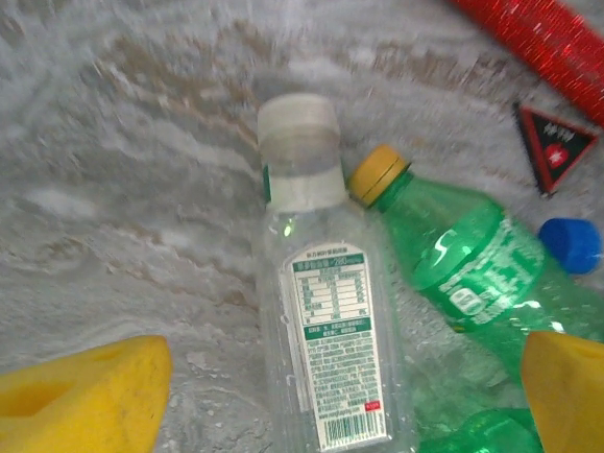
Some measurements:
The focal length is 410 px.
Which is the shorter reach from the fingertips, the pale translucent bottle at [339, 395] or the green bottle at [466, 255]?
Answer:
pale translucent bottle
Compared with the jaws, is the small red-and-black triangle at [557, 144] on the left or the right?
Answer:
right
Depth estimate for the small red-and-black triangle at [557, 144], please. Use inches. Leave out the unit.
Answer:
10.5
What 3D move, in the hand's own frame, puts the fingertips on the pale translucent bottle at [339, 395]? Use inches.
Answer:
0.1 to the left, 2.3 down, 1.5 forward
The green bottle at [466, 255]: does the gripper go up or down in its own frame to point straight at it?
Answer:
down
